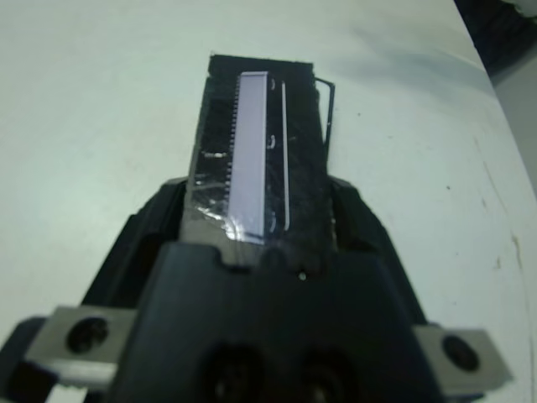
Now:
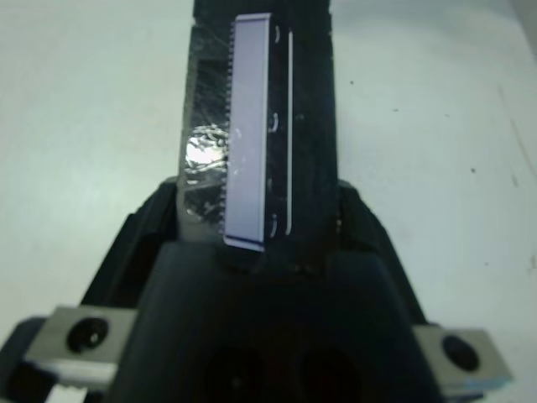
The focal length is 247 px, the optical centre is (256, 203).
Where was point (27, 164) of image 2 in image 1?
[140, 115]
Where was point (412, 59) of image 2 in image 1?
[408, 111]
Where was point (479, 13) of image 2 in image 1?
[467, 94]
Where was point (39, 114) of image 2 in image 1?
[153, 91]
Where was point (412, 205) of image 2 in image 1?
[398, 199]
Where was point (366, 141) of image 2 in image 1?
[368, 152]
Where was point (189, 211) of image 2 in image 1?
moved
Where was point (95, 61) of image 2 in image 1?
[194, 72]
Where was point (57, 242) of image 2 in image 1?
[149, 162]
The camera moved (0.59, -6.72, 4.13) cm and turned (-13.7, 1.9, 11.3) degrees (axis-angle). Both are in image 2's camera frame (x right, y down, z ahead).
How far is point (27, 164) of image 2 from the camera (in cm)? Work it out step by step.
Same point in image 1: (140, 115)
Lens distortion: small
Corrected for the turn = (140, 115) rotated by (13.7, -1.9, -11.3) degrees = (92, 69)
Parallax in y = 69 - 164 = -95 px
Pixels from centre = 69 - 203 = -134 px
Depth = (focal length * move down - pixels from centre * move ahead) / parallax = (247 * (-6.72) - (-134) * 4.13) / (-95) = (-1659.84 - (-553.42)) / (-95) = -1106.42 / (-95) = 11.6 cm
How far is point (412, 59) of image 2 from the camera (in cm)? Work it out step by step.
Same point in image 1: (408, 111)
Lens distortion: small
Corrected for the turn = (408, 111) rotated by (13.7, -1.9, -11.3) degrees = (389, 6)
Parallax in y = 6 - 59 = -53 px
Pixels from centre = 6 - 203 = -197 px
Depth = (focal length * move down - pixels from centre * move ahead) / parallax = (247 * (-6.72) - (-197) * 4.13) / (-53) = (-1659.84 - (-813.61)) / (-53) = -846.23 / (-53) = 16.0 cm
